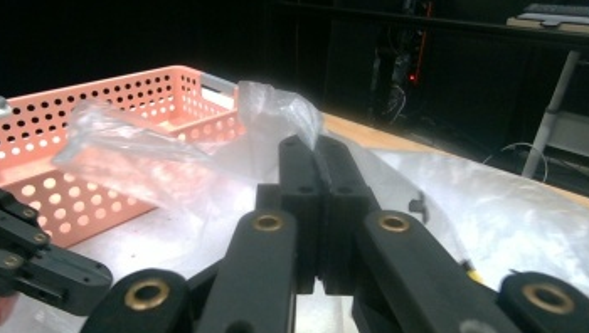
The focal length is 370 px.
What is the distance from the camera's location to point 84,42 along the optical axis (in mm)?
1128

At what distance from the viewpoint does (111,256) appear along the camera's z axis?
0.307 metres

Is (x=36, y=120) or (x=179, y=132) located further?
(x=36, y=120)

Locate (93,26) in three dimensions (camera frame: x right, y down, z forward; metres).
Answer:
(-0.647, -0.452, 1.132)

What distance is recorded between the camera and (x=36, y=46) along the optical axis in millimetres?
1020

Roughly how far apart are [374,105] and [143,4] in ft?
3.919

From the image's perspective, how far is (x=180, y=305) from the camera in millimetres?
54

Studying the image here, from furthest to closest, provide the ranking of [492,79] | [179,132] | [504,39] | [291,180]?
[492,79], [504,39], [179,132], [291,180]

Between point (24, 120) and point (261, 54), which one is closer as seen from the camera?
point (24, 120)

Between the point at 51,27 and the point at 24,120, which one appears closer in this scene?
the point at 24,120

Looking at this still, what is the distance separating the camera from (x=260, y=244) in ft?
0.214

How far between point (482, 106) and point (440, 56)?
1.177ft

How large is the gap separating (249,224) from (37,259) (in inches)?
6.37

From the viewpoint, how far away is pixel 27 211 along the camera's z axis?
0.203 metres

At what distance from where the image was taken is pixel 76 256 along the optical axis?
0.192 meters

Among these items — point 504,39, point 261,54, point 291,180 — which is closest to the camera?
point 291,180

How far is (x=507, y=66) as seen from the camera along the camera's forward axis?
62.36 inches

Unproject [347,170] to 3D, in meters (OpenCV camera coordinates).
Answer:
(0.013, 0.001, 0.090)

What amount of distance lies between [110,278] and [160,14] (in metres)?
1.353

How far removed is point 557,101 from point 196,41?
1414mm

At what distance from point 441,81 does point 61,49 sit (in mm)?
1712

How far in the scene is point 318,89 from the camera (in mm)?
1705

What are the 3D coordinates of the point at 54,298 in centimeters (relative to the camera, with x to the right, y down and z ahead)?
(-11.7, 6.4, 17.4)
